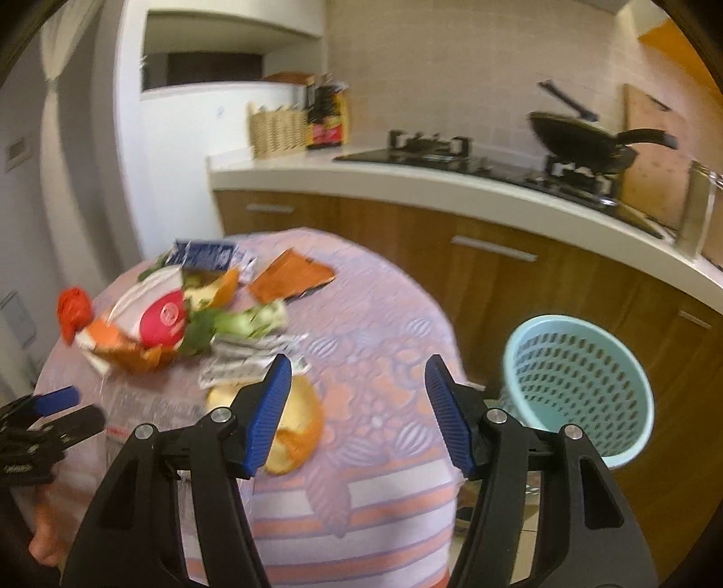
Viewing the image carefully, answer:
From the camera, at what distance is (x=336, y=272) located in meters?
0.352

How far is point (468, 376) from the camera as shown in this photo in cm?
58.2

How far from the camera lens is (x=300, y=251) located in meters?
0.418

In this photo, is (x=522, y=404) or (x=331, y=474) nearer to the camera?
(x=331, y=474)

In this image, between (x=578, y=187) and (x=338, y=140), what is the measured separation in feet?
2.588

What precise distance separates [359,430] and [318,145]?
89.1 centimetres

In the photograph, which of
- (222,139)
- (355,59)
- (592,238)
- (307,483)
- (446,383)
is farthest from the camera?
(355,59)

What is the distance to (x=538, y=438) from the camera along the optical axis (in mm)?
68

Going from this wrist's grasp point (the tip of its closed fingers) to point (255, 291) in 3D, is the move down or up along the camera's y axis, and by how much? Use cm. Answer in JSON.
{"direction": "up", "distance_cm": 4.0}

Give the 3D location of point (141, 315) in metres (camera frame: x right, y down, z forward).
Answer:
(-0.222, 0.021, 0.217)

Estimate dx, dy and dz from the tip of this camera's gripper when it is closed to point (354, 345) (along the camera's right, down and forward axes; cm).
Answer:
(-0.6, 1.2, 13.2)

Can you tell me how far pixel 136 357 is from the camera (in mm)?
185

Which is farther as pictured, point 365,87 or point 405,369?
point 365,87

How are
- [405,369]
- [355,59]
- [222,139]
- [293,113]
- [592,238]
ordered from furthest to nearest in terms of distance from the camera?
[355,59] → [293,113] → [222,139] → [592,238] → [405,369]

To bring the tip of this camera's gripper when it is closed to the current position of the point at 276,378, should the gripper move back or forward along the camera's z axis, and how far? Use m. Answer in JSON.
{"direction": "back", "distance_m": 0.030}

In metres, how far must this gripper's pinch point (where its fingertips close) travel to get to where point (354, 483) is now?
0.094

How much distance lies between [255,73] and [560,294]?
1.380m

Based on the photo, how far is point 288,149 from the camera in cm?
74.2

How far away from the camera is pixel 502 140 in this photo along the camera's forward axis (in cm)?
73.7

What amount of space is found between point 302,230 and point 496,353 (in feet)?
1.473

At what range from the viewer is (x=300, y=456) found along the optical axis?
0.147 metres

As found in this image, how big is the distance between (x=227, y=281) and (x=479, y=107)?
92.4cm

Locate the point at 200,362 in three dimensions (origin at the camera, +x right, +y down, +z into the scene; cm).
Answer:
(-15.9, 6.7, 23.8)

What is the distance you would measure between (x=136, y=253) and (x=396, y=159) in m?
0.655

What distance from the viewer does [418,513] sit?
0.136m

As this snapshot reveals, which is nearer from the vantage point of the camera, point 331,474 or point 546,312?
point 331,474

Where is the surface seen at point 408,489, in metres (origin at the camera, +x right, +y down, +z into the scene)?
(0.032, 0.130, 0.150)
